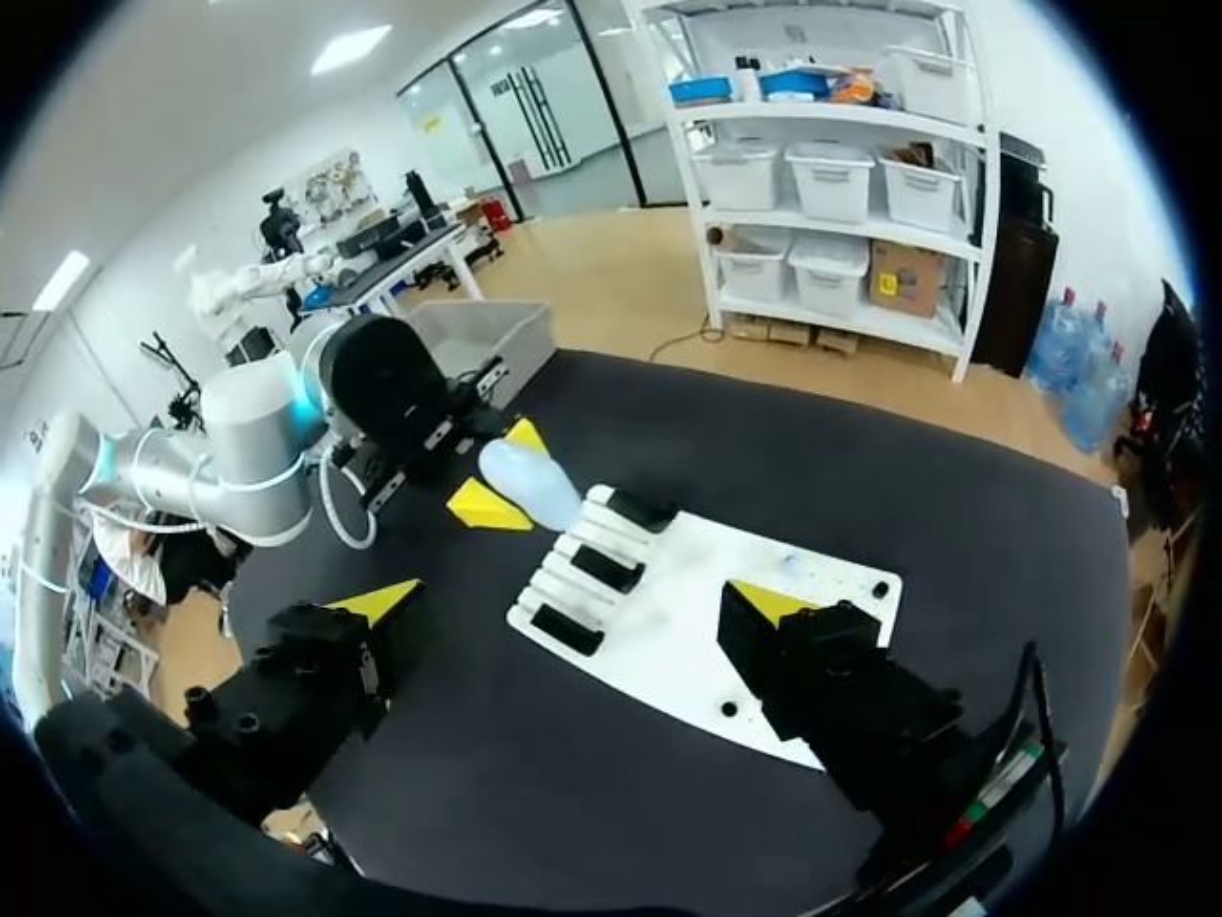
farther from camera (the case vs the board):
The board
true length of the case:
0.054 m
the case width (real):
0.028 m
